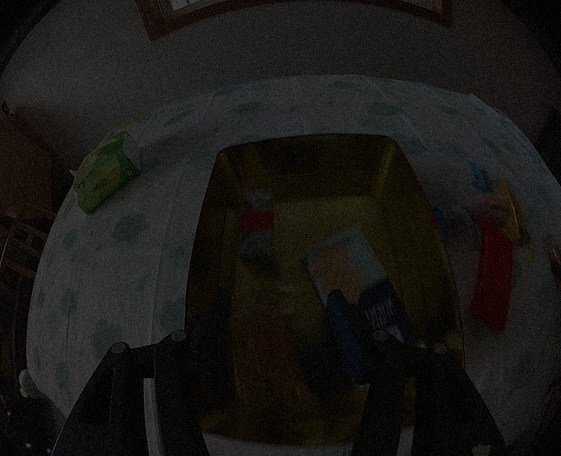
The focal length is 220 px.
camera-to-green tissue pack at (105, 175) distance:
9.6 in
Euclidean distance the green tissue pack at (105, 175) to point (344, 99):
16.3 in
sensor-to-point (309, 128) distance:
10.6 in
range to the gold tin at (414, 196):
6.1 in
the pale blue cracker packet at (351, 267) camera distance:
6.1 in
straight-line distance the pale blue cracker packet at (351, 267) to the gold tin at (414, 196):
3.2 in
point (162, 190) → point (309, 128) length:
8.5 in
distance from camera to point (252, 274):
7.2 in
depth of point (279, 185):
8.8 in
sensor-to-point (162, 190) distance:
10.0 in
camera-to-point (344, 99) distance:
12.0 in
